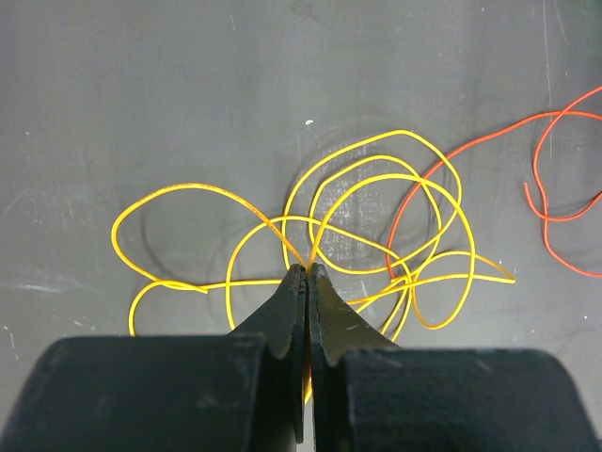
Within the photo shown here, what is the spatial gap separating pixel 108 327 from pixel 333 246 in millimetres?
128

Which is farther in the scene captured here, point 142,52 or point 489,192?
point 489,192

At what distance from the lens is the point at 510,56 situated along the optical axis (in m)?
0.222

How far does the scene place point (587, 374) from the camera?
0.313m

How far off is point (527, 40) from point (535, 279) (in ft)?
0.539

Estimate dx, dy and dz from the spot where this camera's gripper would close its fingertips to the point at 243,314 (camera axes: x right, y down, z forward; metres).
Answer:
(-0.036, 0.030, 0.059)

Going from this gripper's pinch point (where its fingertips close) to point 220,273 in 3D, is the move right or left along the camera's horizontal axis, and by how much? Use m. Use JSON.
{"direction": "left", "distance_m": 0.047}

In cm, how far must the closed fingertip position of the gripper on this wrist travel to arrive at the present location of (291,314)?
5.7

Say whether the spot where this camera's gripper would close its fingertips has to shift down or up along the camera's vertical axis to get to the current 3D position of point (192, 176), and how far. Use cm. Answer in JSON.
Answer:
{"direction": "up", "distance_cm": 4.4}

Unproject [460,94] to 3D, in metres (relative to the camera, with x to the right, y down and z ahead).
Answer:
(0.092, -0.079, 0.218)

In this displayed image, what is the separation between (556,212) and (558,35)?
11.7 centimetres

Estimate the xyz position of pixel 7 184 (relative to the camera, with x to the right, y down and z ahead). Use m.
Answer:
(-0.133, -0.019, 0.162)

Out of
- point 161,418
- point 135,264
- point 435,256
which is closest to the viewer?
point 161,418

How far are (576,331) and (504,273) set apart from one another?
0.334ft

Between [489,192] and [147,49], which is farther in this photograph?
[489,192]

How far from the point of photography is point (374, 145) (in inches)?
8.24

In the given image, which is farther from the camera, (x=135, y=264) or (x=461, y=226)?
(x=461, y=226)

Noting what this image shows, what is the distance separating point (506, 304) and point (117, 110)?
0.278 m

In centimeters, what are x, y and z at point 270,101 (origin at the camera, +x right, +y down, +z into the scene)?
(-1.8, -6.4, 18.7)

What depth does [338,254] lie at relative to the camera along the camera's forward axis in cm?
21.8

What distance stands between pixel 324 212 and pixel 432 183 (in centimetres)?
7.0

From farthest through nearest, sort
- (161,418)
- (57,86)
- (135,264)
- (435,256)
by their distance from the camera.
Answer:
(435,256) → (135,264) → (57,86) → (161,418)

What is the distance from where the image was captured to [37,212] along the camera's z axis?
0.550ft

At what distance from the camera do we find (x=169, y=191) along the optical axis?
183 millimetres

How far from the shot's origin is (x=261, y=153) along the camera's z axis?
19.2cm

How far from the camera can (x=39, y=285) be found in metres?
0.175

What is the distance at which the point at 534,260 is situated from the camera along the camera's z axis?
26.6 cm
